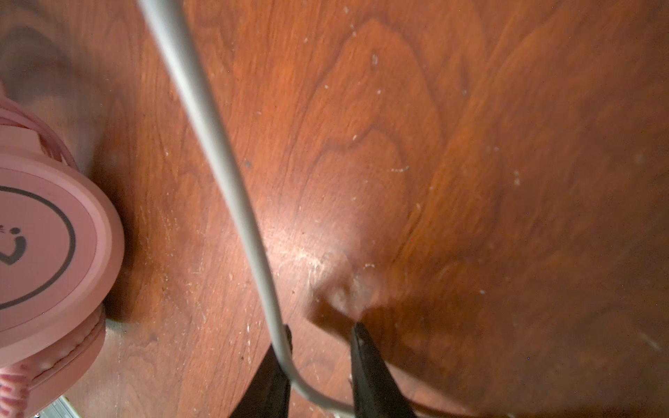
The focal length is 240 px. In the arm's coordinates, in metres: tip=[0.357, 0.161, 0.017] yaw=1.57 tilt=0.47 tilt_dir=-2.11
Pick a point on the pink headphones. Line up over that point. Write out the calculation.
Pink headphones: at (61, 231)
Spot straight below the gripper: (325, 323)
Offset right in the picture ≈ -0.135 m
Offset up in the picture ≈ 0.030 m
Picture right, in the arm's axes = (cos(yaw), sin(yaw)) = (cos(1.57), sin(1.57)) = (0.001, 1.000)
Picture up, in the arm's axes = (-sin(yaw), cos(yaw)) = (-1.000, 0.001)
Move = offset right × picture right + offset up × picture up = -0.135 × (0.001, 1.000) + 0.030 × (-1.000, 0.001) = (-0.030, -0.135) m
Goal = tip + move = (0.357, 0.161) + (-0.030, -0.135) = (0.327, 0.026) m
Distance to move = √((-0.030)² + (-0.135)²) = 0.138 m
Lined up before the move (within 0.02 m)? 0.138 ≥ 0.02, so no
